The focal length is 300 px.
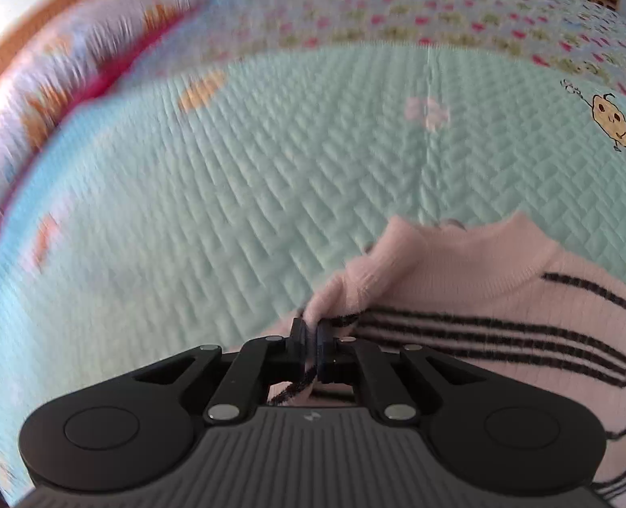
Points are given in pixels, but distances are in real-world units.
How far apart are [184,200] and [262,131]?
0.398ft

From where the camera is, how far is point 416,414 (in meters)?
0.054

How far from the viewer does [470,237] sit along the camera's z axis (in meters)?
0.179

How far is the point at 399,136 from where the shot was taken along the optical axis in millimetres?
268

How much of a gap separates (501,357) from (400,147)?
0.202 m

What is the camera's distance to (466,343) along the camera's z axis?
0.157 m

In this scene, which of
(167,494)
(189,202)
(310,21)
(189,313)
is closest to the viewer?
(167,494)

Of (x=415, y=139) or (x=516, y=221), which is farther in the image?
(x=415, y=139)

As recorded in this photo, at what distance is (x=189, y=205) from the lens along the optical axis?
0.308 metres

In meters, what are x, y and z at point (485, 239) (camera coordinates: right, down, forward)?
(0.114, -0.009, 0.175)

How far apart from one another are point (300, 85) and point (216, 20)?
700 mm

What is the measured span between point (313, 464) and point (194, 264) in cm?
25.6

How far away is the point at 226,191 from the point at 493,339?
0.274m

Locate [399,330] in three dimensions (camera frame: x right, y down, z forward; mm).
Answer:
(52, 46, 172)

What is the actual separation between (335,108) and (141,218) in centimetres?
26.9

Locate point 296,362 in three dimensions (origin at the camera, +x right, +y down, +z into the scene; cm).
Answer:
(-0.5, 3.4, 9.1)

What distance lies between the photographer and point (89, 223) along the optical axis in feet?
1.207

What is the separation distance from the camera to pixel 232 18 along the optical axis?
0.661m

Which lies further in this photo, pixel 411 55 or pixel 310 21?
pixel 310 21

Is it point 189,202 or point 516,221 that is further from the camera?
point 189,202

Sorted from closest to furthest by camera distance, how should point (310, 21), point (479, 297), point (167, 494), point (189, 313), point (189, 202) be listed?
point (167, 494), point (479, 297), point (189, 313), point (189, 202), point (310, 21)

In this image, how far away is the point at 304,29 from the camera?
18.26 inches

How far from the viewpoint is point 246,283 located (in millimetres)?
243
